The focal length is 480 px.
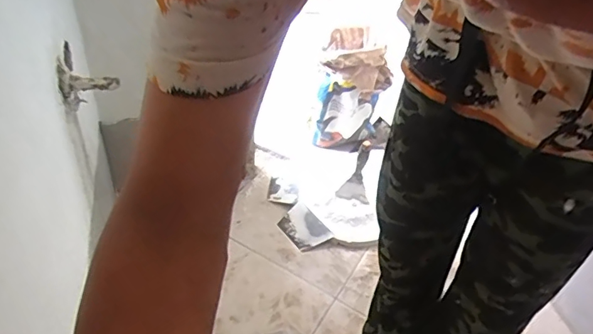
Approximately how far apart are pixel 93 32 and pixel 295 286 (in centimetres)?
82.7

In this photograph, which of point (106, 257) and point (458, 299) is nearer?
point (106, 257)

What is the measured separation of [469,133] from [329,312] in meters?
0.718

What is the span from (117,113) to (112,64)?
0.135 metres

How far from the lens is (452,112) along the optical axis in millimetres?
636

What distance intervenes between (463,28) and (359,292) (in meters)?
0.875

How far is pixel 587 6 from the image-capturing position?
92 mm

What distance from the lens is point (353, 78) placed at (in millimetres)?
1603

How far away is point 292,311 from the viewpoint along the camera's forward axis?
122.4cm

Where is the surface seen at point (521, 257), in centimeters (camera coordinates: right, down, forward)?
(30.6, 12.4, 68.6)

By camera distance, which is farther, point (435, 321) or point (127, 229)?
point (435, 321)

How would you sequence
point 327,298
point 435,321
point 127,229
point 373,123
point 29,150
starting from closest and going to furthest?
point 127,229, point 29,150, point 435,321, point 327,298, point 373,123

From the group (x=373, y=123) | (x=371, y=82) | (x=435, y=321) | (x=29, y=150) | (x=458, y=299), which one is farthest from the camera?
(x=373, y=123)

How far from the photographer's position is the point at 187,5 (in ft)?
0.788

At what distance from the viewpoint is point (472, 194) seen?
0.747 metres

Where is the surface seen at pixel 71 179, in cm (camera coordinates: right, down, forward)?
(-40.9, 2.3, 85.5)

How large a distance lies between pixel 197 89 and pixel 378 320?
0.867 meters

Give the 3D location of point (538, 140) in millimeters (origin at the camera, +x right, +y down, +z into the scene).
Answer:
(284, -32, 589)

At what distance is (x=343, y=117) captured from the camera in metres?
1.770

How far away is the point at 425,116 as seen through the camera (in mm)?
662

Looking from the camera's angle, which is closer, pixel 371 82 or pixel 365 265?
pixel 365 265

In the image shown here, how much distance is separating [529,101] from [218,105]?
1.451 feet

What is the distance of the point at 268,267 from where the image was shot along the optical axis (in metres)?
1.327
